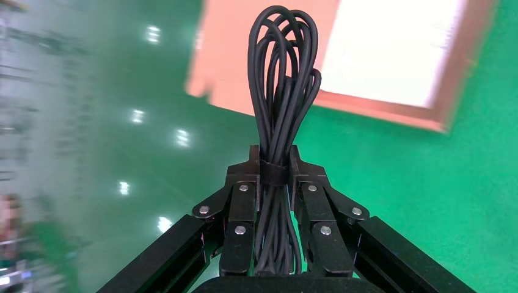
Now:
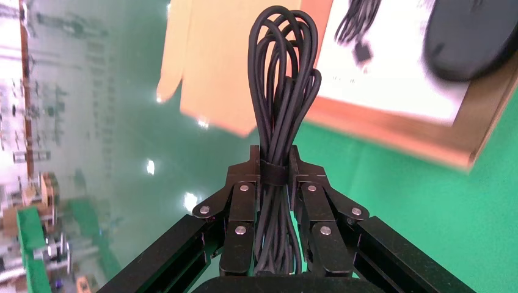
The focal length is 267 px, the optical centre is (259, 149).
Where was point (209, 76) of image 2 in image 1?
[228, 75]
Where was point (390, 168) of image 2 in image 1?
[384, 137]
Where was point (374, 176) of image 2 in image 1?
[372, 144]
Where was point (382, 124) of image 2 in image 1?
[377, 104]
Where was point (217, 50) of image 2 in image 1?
[236, 54]
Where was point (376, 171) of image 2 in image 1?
[373, 140]
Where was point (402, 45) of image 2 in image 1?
[390, 46]
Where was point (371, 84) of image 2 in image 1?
[368, 75]
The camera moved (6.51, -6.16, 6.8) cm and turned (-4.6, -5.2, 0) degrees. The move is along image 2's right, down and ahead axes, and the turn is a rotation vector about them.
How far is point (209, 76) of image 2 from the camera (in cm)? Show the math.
Match in image 1: (228, 75)
Lens distortion: small
With the camera's turn undone = (228, 75) rotated by (4.6, 5.2, 0) degrees = (252, 52)
Disparity in x = 252 − 209 = 43 px
Pixels from centre = 252 − 259 = -7 px
Depth = (focal length × move right − pixels from centre × move ahead) / disparity = (267 × 6.51 − (-7) × 6.8) / 43 = (1738.17 − (-47.6)) / 43 = 1785.77 / 43 = 41.5 cm
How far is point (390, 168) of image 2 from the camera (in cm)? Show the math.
Match in image 1: (384, 137)
Lens distortion: small
With the camera's turn undone = (384, 137) rotated by (4.6, 5.2, 0) degrees = (416, 114)
Disparity in y = 114 − 168 = -54 px
Pixels from centre = 114 − 149 = -35 px
Depth = (focal length × move down − pixels from centre × move ahead) / disparity = (267 × (-6.16) − (-35) × 6.8) / (-54) = (-1644.72 − (-238)) / (-54) = -1406.72 / (-54) = 26.1 cm
